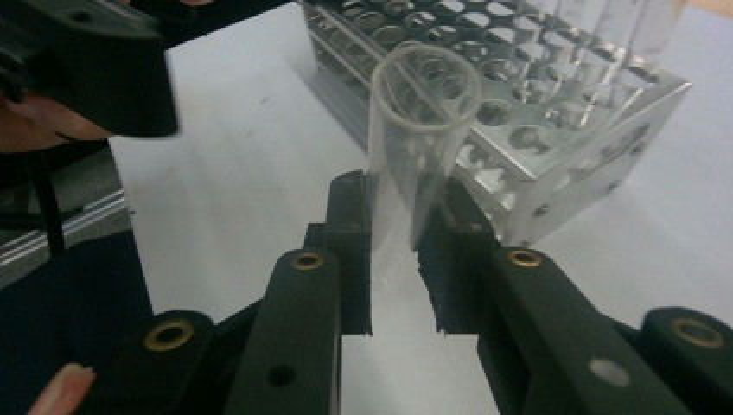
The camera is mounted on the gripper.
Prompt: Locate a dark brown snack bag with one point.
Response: Not found.

